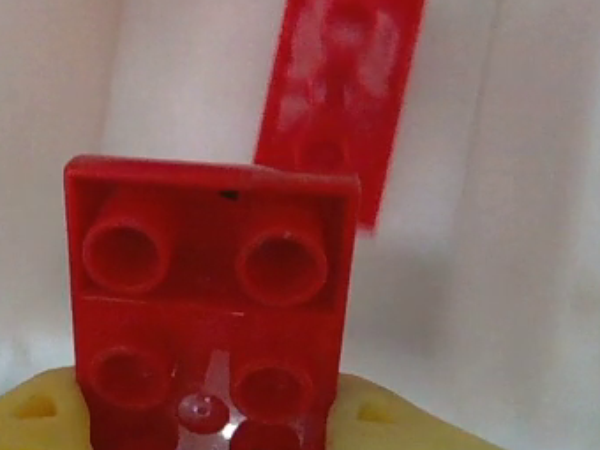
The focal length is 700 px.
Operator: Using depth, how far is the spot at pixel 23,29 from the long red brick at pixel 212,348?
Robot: approx 3.2 inches
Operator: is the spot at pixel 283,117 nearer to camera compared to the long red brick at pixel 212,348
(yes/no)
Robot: no
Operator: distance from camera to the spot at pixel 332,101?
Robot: Depth: 6.3 inches.
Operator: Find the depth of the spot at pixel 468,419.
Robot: Close to 5.6 inches.
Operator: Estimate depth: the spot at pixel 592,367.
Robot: Depth: 4.4 inches.
